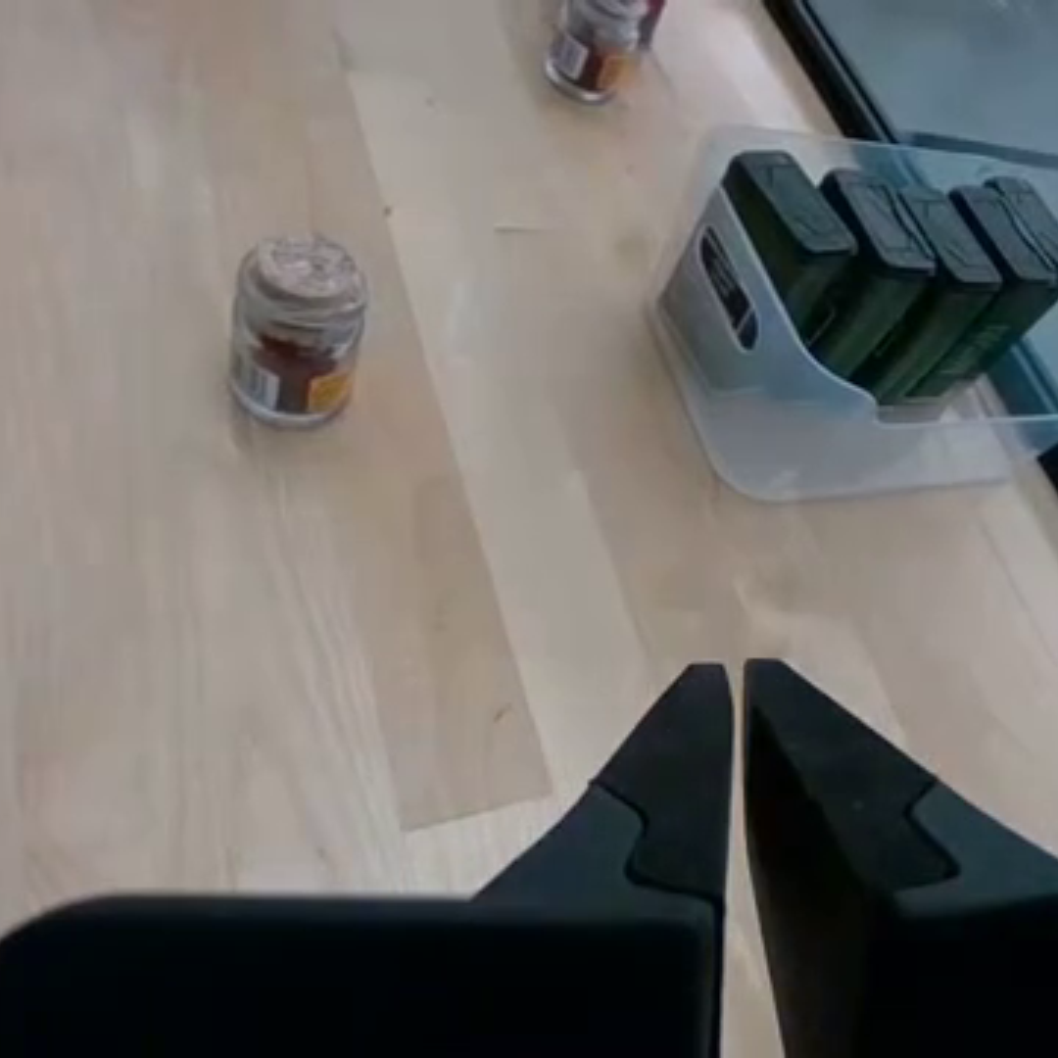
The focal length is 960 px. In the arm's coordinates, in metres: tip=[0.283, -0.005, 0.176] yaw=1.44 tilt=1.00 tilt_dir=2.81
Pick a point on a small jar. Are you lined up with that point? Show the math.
Small jar: at (298, 321)
Going straight down, the gripper lands at: (467, 982)
Gap right in the picture ~ -0.080 m
Gap up in the picture ~ 0.173 m
Picture right, in the arm's axes = (cos(yaw), sin(yaw)) = (cos(1.44), sin(1.44)) = (0.130, 0.991)
Picture up, in the arm's axes = (-sin(yaw), cos(yaw)) = (-0.991, 0.130)
Move = gap right * picture right + gap up * picture up = -0.080 * (0.130, 0.991) + 0.173 * (-0.991, 0.130) = (-0.182, -0.057) m
Target = tip + move = (0.283, -0.005) + (-0.182, -0.057) = (0.101, -0.062) m
Distance to move = sqrt((-0.182)**2 + (-0.057)**2) = 0.191 m
Lined up (within 0.02 m)? 0.191 >= 0.02, so no
